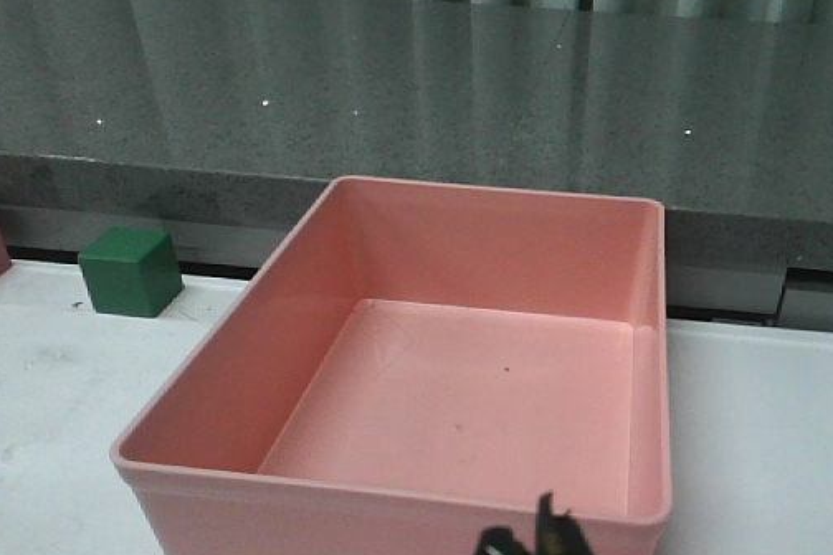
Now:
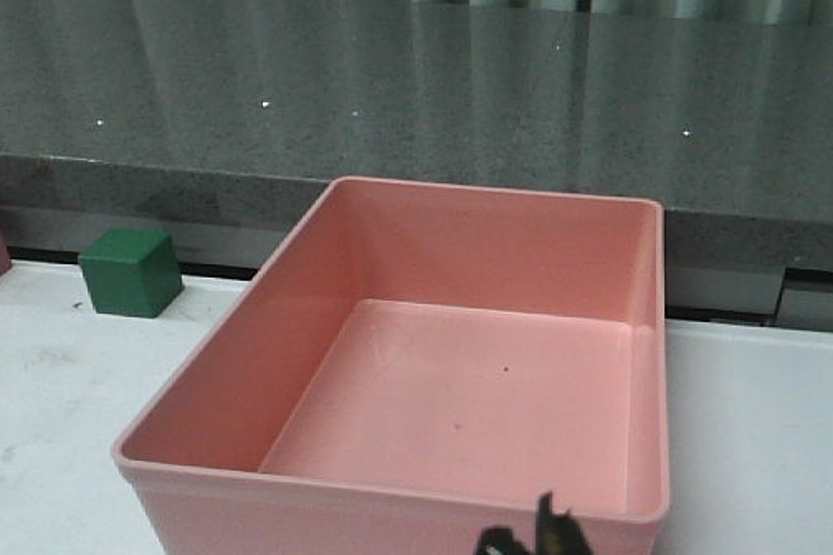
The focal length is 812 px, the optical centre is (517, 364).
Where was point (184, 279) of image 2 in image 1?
[184, 279]
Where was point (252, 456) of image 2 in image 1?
[250, 457]
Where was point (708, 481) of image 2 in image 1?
[709, 482]
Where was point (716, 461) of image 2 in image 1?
[718, 462]
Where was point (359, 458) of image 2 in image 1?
[359, 458]
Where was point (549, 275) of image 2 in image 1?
[550, 274]
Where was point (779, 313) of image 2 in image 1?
[780, 312]
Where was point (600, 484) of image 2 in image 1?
[601, 485]
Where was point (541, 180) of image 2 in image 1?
[542, 180]
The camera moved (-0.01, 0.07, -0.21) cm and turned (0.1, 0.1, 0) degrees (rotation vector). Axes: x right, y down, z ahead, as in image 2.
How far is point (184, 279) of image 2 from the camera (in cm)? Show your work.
In image 1: (184, 279)
Lens distortion: small
Without the rotation = (184, 279) rotated by (-0.1, -0.1, 0) degrees = (182, 280)
Disparity in x = 182 − 184 = -2 px, too small to triangulate
Depth by eye ≈ 67.0 cm
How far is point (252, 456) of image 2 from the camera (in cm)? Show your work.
In image 1: (250, 457)
Lens distortion: small
Without the rotation = (250, 457) rotated by (-0.1, -0.1, 0) degrees = (248, 458)
Disparity in x = 248 − 252 = -4 px, too small to triangulate
Depth by eye ≈ 47.8 cm
